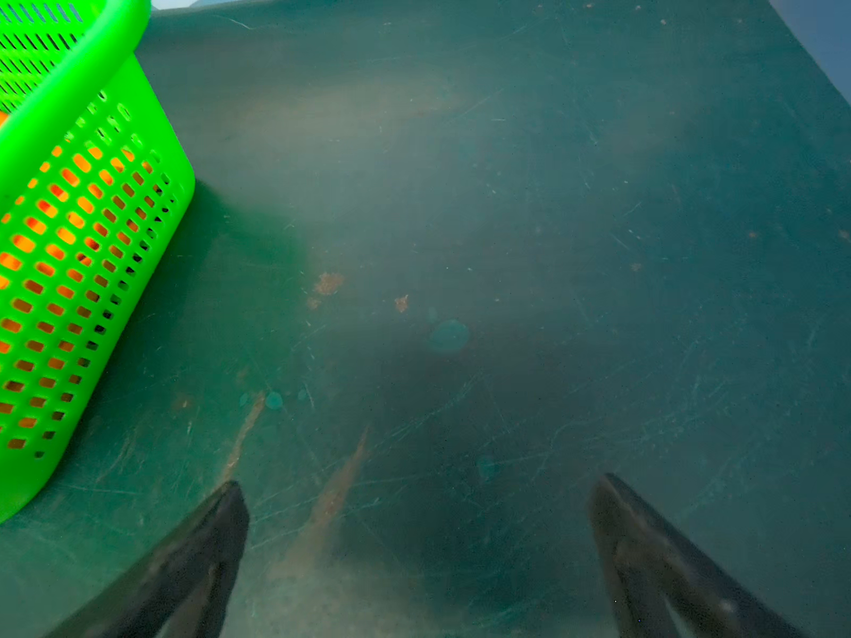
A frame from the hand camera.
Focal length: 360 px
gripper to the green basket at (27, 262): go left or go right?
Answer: left
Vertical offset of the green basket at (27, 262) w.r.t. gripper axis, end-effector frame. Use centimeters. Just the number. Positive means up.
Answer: 4.0
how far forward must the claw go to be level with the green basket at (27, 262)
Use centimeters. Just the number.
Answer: 6.7
